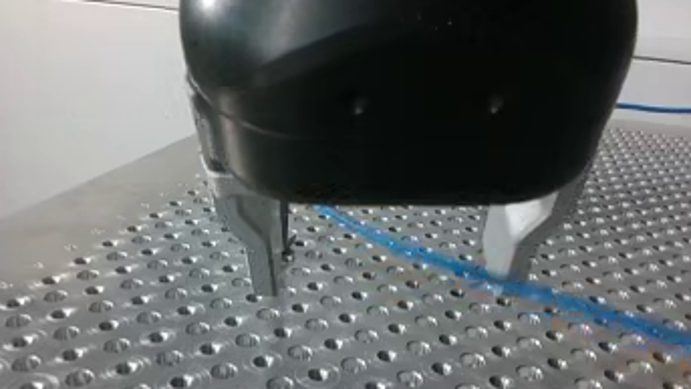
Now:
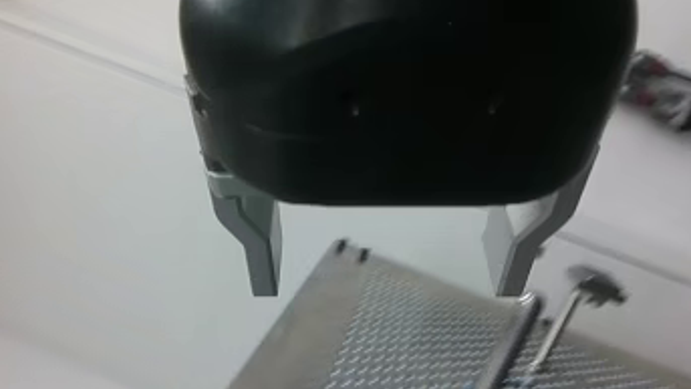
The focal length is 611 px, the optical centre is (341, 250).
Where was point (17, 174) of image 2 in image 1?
[62, 131]
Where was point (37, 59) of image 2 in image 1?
[48, 14]
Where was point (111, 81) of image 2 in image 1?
[117, 16]
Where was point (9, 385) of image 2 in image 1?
hidden
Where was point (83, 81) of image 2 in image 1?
[93, 23]
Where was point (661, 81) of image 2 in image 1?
out of view
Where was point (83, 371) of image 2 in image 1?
hidden
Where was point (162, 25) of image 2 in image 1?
out of view
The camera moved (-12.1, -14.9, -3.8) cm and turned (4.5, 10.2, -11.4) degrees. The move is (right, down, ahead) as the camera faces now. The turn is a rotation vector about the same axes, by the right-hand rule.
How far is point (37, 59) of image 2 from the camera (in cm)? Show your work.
In image 1: (48, 14)
Lens distortion: small
Without the rotation = (48, 14) rotated by (-4.5, -10.2, 11.4) degrees = (-32, -21)
Parallax in y = -21 − 59 = -80 px
Pixels from centre = -21 − 250 = -271 px
Depth = (focal length × move down − pixels from centre × move ahead) ÷ parallax = (611 × (-14.9) − (-271) × (-3.8)) ÷ (-80) = (-9103.9 − 1029.8) ÷ (-80) = -10133.7 ÷ (-80) = 126.7 cm
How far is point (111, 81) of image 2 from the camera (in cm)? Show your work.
In image 1: (117, 16)
Lens distortion: small
Without the rotation = (117, 16) rotated by (-4.5, -10.2, 11.4) degrees = (44, 1)
Parallax in y = 1 − 81 = -80 px
Pixels from centre = 1 − 250 = -249 px
Depth = (focal length × move down − pixels from centre × move ahead) ÷ parallax = (611 × (-14.9) − (-249) × (-3.8)) ÷ (-80) = (-9103.9 − 946.2) ÷ (-80) = -10050.1 ÷ (-80) = 125.6 cm
